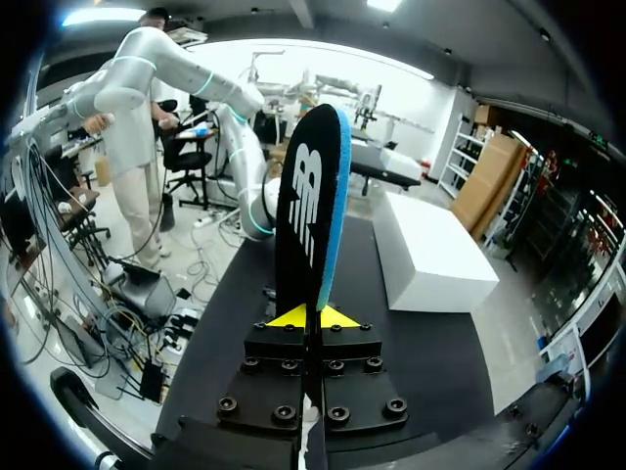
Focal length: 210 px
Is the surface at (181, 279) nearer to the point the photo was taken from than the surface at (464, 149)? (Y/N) Y
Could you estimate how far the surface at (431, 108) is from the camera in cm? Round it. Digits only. 358
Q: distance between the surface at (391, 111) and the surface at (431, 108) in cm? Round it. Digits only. 102
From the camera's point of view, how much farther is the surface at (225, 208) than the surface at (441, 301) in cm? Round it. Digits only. 151
